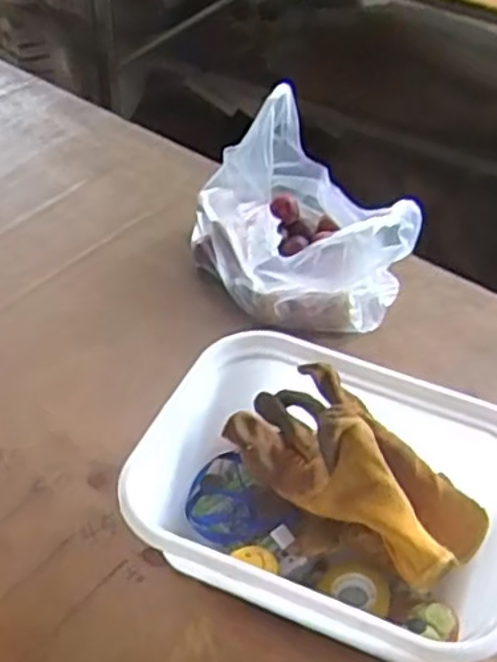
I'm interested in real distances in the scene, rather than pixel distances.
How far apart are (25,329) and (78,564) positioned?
30.1 centimetres

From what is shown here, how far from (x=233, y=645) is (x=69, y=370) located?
0.329 m

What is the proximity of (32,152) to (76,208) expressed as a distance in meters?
0.141

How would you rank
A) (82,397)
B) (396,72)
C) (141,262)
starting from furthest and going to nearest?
(396,72)
(141,262)
(82,397)

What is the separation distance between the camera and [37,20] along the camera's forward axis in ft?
7.739

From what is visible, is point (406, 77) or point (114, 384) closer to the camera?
point (114, 384)

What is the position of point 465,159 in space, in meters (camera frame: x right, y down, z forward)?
(0.533, -0.420, 2.000)

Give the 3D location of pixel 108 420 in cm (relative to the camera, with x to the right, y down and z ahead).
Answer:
(-13.2, 8.4, 73.7)

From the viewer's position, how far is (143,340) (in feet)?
2.674

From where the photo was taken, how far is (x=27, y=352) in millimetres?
817

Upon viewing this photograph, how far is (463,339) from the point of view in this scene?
85.9cm

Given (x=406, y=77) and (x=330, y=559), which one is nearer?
(x=330, y=559)

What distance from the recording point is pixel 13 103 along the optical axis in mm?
1171

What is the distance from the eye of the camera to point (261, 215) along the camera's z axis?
2.903 feet

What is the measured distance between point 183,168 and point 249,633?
64.1 centimetres

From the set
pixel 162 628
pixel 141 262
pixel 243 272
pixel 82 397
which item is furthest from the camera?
pixel 141 262

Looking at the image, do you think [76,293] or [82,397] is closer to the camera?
[82,397]

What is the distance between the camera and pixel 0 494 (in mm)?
682

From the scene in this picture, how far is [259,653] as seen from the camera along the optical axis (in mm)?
592

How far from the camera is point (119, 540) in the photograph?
0.655 m

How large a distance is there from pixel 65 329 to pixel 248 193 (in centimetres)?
28.1

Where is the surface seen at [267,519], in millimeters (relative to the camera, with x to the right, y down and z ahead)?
(16, 159, 659)

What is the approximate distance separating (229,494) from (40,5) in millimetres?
2033
